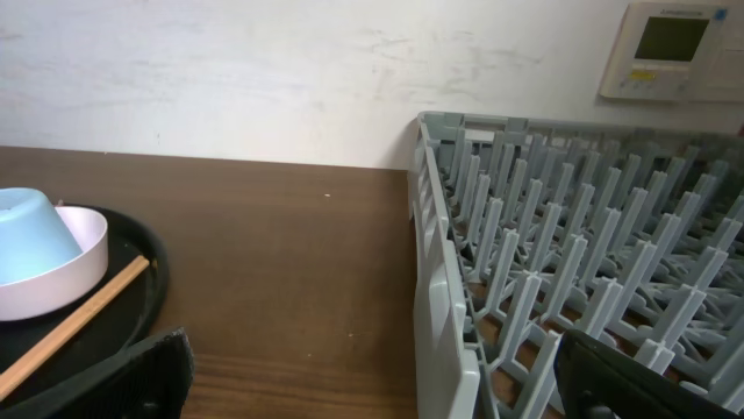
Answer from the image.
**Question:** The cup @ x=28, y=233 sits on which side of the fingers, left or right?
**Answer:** Hmm, left.

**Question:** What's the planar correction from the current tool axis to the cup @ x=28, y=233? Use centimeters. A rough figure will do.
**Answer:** Move 27 cm left and 7 cm down.

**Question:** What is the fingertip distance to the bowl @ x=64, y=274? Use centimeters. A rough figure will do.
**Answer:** 33 cm, roughly.

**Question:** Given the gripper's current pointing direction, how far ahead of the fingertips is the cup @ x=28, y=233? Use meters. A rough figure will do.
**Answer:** Roughly 0.19 m ahead of the tips.

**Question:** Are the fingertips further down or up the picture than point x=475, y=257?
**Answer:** The fingertips are further down in the picture.

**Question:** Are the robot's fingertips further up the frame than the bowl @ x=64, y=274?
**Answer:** No.

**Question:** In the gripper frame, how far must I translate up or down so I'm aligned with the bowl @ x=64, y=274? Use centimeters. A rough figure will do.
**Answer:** Go 10 cm down.

